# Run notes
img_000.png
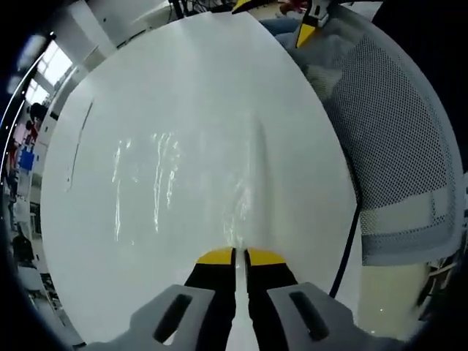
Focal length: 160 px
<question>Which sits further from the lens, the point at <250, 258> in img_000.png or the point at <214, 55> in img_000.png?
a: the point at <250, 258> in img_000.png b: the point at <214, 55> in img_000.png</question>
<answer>b</answer>
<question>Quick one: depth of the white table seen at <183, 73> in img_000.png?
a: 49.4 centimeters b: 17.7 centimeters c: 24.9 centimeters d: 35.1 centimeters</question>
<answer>c</answer>
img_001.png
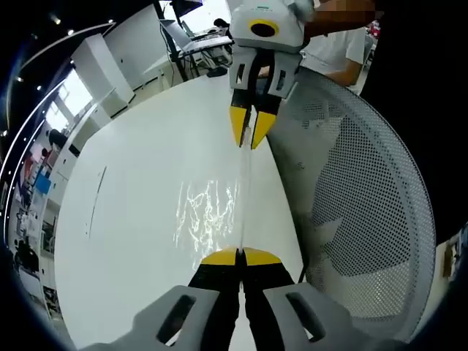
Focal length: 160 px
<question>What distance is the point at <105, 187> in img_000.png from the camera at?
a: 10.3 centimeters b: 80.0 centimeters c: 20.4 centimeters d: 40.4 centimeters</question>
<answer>c</answer>
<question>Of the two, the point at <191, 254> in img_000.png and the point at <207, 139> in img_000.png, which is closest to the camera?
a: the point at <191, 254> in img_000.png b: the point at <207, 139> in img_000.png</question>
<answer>a</answer>
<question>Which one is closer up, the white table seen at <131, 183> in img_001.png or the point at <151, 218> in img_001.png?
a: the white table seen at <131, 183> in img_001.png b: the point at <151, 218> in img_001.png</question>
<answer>b</answer>
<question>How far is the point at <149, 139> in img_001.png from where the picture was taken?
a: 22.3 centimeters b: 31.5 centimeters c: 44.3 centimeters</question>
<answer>c</answer>
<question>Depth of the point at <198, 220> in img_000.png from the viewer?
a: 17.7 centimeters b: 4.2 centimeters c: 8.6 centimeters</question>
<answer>a</answer>
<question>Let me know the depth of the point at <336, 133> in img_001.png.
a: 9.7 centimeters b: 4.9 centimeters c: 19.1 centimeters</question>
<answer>c</answer>
